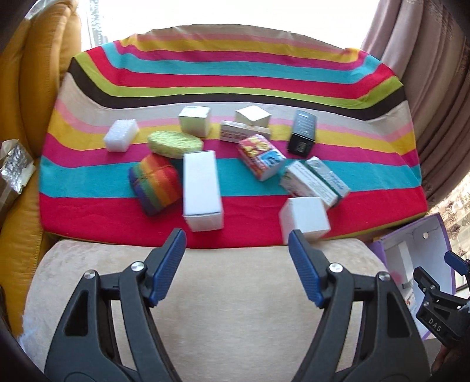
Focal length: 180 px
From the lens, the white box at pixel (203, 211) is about 17 centimetres away.
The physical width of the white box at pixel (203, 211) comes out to 4 centimetres.
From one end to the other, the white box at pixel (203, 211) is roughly 9 centimetres.
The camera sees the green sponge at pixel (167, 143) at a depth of 21 centimetres.
